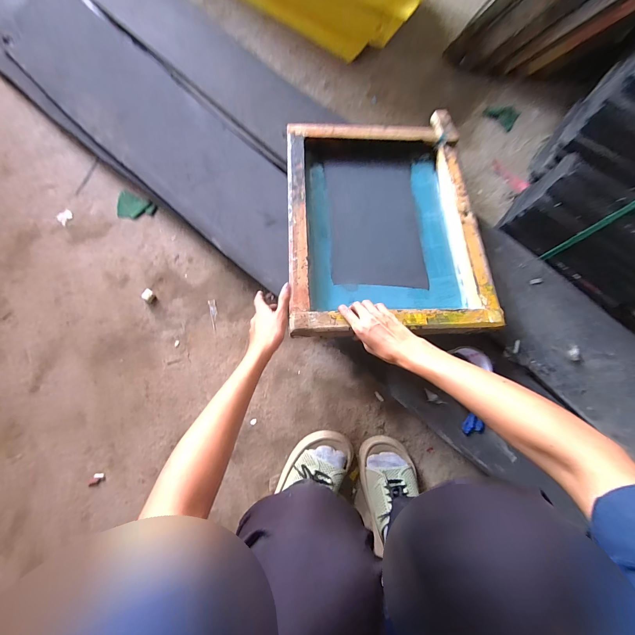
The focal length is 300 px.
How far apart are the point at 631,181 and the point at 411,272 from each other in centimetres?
34.5

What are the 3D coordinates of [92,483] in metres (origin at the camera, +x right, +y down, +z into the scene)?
(-0.422, 0.311, 0.562)

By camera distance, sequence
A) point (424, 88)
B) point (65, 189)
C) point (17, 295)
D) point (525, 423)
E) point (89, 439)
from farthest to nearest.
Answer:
point (424, 88) > point (65, 189) > point (17, 295) > point (89, 439) > point (525, 423)

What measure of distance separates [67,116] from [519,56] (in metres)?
1.12

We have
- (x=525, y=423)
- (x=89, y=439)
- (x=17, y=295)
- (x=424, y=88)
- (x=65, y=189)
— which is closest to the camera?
(x=525, y=423)

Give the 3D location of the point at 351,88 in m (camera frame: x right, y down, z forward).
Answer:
(0.090, -0.608, 0.797)

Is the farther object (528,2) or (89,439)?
(528,2)

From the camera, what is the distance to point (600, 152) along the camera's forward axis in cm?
46.1

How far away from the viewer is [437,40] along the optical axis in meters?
0.82

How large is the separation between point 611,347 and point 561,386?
0.13 meters

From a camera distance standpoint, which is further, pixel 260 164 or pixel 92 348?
pixel 260 164

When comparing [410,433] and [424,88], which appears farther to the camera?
[424,88]

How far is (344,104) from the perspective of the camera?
2.549ft

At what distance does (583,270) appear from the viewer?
62.1 cm

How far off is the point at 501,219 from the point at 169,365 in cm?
81.2

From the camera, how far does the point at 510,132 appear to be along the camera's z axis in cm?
78.9

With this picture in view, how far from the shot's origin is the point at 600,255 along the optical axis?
1.907ft

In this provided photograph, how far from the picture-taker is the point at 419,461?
601 millimetres

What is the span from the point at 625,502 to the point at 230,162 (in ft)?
2.62

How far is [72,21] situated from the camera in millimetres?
764

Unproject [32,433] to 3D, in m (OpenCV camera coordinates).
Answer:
(-0.553, 0.224, 0.581)

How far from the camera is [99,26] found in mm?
756

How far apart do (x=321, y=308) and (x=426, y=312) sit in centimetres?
18.3
